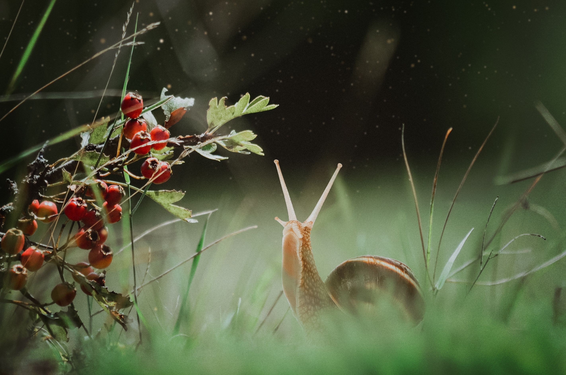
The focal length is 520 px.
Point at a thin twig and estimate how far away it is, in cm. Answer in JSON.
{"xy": [458, 191], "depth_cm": 11.7}
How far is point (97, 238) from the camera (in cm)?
10.8
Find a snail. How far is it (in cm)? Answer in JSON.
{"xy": [344, 279], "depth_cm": 12.6}
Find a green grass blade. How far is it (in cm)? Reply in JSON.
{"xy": [433, 199], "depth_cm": 11.8}
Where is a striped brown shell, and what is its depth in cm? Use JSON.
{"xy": [373, 283], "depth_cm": 12.2}
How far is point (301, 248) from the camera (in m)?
0.146
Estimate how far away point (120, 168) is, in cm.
11.1
